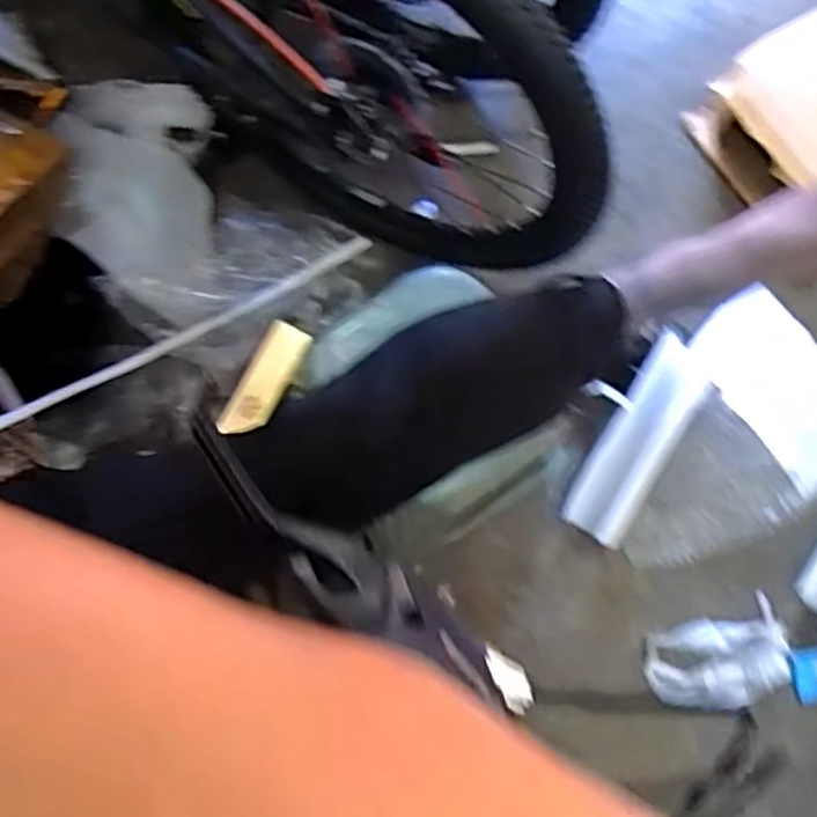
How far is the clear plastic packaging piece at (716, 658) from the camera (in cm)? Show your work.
Opposite edges: (651, 691), (787, 633)
Actual size ≈ 17.7 cm
Size in pixels = √((787 - 651)² + (691 - 633)²) = 148 px
Focal length ≈ 790 px
Distance = focal length × actual size / size in pixels = 790 × 17.7 / 148 = 94.5 cm
